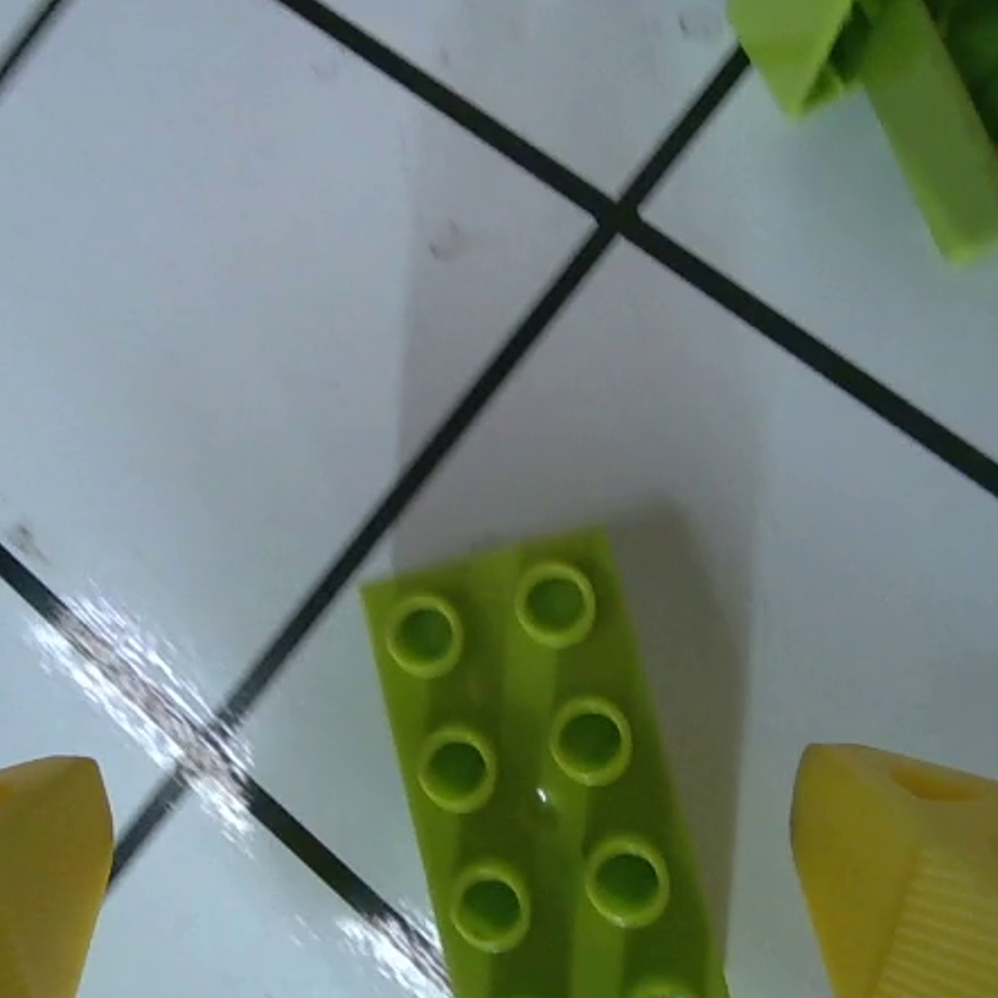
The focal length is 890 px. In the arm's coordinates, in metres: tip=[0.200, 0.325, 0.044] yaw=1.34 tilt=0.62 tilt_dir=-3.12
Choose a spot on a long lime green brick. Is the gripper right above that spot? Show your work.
Long lime green brick: at (550, 778)
Going straight down, the gripper lands at: (461, 777)
Gap right in the picture ≈ 0.010 m
Gap up in the picture ≈ -0.001 m
Picture right, in the arm's axes = (cos(yaw), sin(yaw)) = (cos(1.34), sin(1.34)) = (0.229, 0.973)
Picture up, in the arm's axes = (-sin(yaw), cos(yaw)) = (-0.973, 0.229)
Move = gap right · picture right + gap up · picture up = 0.010 · (0.229, 0.973) + (-0.001) · (-0.973, 0.229) = (0.003, 0.010) m
New position = tip + move = (0.200, 0.325) + (0.003, 0.010) = (0.203, 0.335) m
Distance to move = √(0.003² + 0.010²) = 0.010 m
Lined up (within 0.02 m)? 0.010 < 0.02, so yes
